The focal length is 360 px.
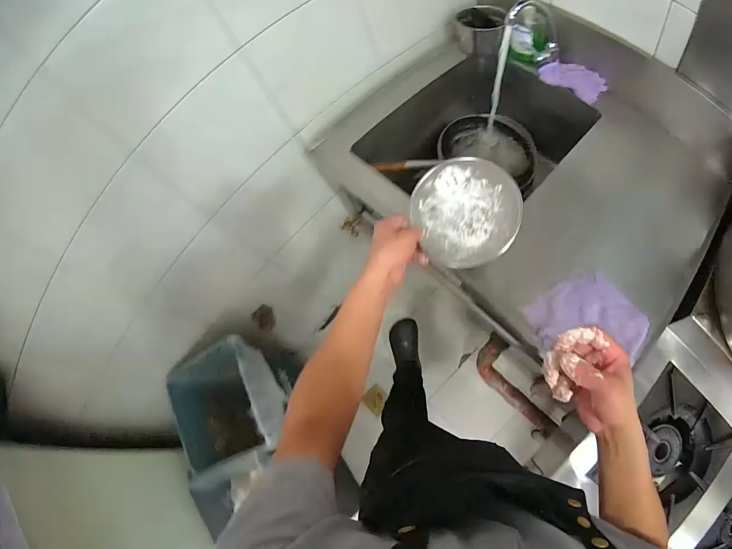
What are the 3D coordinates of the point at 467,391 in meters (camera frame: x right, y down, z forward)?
(0.405, 0.479, 1.370)

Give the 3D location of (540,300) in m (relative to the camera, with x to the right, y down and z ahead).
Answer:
(0.305, 0.045, 0.575)

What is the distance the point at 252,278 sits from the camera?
115.6 cm

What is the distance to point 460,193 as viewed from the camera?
0.578 m

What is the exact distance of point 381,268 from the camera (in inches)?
18.54

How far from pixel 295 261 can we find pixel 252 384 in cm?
45.7

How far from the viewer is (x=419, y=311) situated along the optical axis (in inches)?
58.39

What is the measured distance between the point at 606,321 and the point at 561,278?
0.117 meters

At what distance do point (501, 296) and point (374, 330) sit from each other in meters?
0.277

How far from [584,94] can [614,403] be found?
77.3 centimetres

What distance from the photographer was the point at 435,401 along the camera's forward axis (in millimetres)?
1408

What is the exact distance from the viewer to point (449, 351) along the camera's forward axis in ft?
4.645

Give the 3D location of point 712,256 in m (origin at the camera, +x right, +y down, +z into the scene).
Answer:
(0.696, -0.049, 0.471)

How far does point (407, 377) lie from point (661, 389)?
816 millimetres

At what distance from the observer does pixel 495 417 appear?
4.208 ft

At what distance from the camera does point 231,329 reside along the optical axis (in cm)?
113.7

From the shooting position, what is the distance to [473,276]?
2.112 ft
